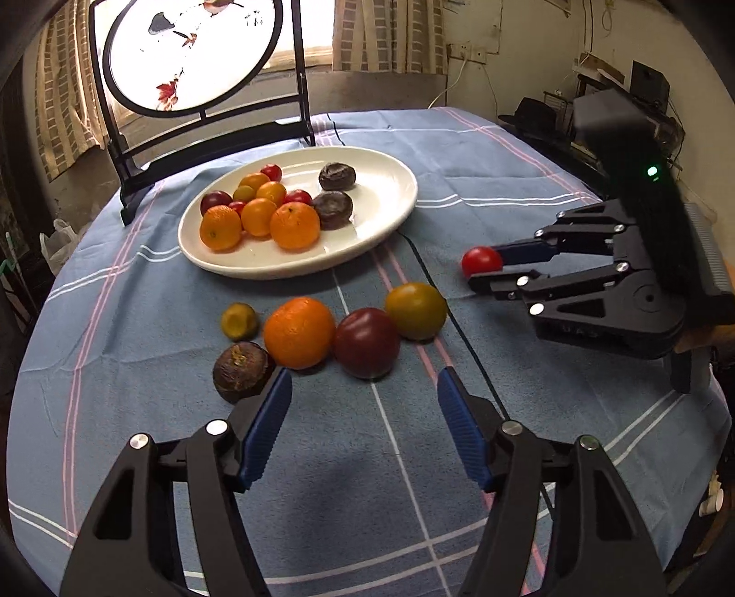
Tell me the distance from the camera to the point at (572, 166). Roughly is fine. Tell me briefly.
Answer: 783 millimetres from the camera.
Tell me the distance from the camera to the point at (203, 179). Roughly is fine. Tell me briefly.
Answer: 376 millimetres from the camera.
Tell me the distance from the camera to the point at (578, 238). Roughly is fine. Tell me briefly.
Answer: 145 millimetres from the camera.
Tell me the distance from the camera to the point at (513, 171). Roughly is fine. Tell me briefly.
Answer: 376 millimetres from the camera.
